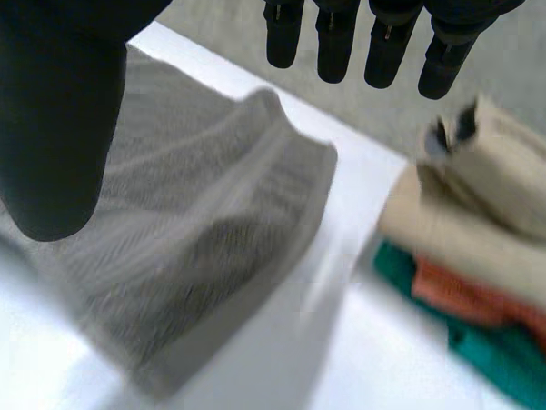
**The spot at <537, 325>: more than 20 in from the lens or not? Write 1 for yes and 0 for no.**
0

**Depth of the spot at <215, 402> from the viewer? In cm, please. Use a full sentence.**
The depth of the spot at <215, 402> is 16.8 cm.

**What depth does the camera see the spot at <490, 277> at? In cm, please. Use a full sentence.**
Relative to the camera, the spot at <490, 277> sits at a depth of 20.1 cm.

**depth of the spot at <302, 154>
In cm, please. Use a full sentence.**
From where the picture was taken, the spot at <302, 154> is about 41.8 cm away.

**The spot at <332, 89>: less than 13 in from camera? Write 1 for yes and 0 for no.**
0

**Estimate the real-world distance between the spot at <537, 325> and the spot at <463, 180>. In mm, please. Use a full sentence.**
The spot at <537, 325> and the spot at <463, 180> sit about 112 mm from each other.

